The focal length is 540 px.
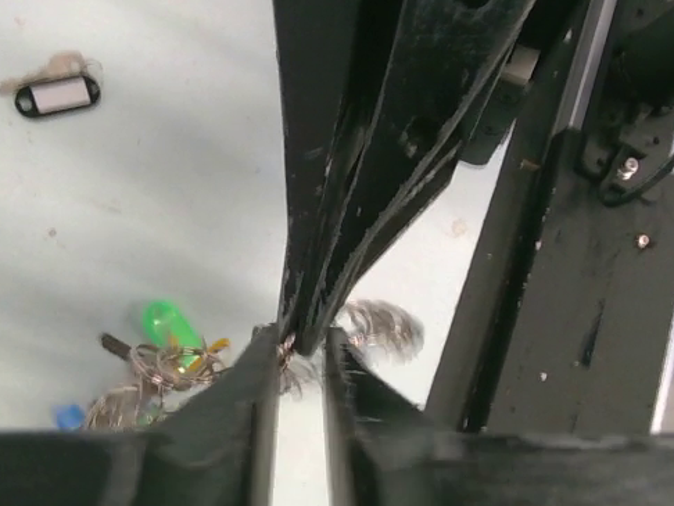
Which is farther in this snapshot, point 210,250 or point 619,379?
point 619,379

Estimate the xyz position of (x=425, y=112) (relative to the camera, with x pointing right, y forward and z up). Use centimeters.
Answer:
(1.9, 12.2, 3.1)

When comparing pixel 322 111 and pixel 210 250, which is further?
pixel 210 250

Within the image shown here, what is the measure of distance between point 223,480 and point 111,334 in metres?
0.276

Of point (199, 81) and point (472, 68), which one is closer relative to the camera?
point (472, 68)

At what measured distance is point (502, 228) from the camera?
1.300 feet

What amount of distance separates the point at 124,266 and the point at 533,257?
0.892 ft

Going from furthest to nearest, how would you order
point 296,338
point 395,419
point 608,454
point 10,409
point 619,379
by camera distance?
1. point 619,379
2. point 10,409
3. point 296,338
4. point 395,419
5. point 608,454

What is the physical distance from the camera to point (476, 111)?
0.144 meters

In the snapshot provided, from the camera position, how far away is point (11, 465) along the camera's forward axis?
0.032 m

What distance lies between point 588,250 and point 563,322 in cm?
5.8

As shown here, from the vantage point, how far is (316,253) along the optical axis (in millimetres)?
149

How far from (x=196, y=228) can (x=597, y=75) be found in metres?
0.329

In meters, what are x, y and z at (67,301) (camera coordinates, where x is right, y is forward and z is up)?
(-0.152, 0.296, -0.027)

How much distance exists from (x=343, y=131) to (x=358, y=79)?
0.013 meters

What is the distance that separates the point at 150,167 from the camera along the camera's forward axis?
32.5 centimetres

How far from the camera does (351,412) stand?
3.45 inches

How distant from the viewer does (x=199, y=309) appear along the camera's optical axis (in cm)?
31.5

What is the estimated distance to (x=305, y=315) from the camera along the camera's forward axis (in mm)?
160

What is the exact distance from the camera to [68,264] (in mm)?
300

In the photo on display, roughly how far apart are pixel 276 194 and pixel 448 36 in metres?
0.243

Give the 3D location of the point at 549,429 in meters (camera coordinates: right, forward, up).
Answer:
(0.140, 0.360, -0.116)

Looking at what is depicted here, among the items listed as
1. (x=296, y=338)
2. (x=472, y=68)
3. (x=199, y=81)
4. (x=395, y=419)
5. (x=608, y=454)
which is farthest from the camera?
(x=199, y=81)
